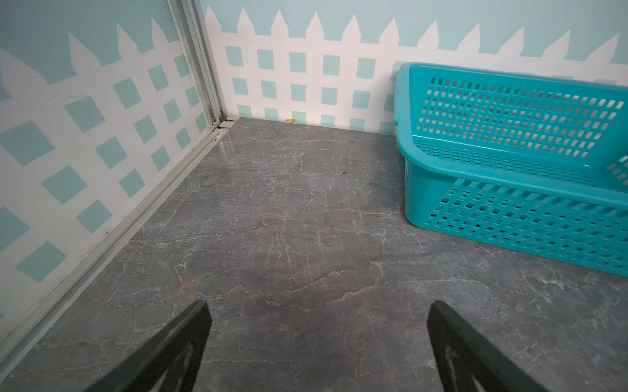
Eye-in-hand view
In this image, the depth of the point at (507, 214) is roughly 19.9 cm.
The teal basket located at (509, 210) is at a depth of 19.0 cm.
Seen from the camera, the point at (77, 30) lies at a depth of 23.3 cm.
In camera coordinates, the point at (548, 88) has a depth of 31.3 cm.
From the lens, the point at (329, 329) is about 18.1 cm away.
